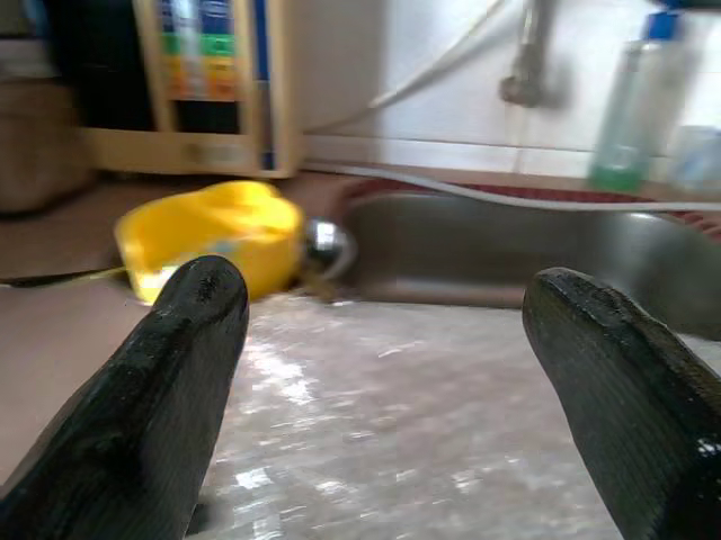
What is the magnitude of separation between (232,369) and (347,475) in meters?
0.104

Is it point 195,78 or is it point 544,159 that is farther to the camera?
point 544,159

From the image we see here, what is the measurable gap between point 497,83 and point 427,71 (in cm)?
9.2

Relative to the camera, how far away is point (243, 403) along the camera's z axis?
20.2 cm

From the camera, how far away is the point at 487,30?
0.558 m

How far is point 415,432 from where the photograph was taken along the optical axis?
0.626ft

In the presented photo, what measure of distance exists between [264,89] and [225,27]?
0.063m

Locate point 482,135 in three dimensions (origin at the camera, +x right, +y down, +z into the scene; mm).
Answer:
(161, -181, 618)

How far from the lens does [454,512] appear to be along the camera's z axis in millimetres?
163

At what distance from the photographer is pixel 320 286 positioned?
0.902 feet

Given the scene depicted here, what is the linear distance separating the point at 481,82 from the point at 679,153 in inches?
10.54

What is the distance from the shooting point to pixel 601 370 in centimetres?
7.4

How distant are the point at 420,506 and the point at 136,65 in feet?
1.517

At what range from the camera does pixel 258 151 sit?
0.477 meters

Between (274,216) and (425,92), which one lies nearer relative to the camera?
(274,216)

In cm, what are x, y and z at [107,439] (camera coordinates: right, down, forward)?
(-3.1, 2.1, 5.5)

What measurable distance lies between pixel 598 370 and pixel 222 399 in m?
0.066

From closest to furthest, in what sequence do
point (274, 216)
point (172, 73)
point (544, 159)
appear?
1. point (274, 216)
2. point (172, 73)
3. point (544, 159)

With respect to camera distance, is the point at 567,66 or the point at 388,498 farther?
the point at 567,66

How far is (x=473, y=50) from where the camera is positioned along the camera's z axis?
569mm

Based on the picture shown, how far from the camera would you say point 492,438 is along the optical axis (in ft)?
0.616

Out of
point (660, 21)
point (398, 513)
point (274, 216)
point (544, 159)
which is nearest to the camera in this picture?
point (398, 513)

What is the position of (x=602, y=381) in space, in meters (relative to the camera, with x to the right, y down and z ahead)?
(0.038, 0.018, 0.073)
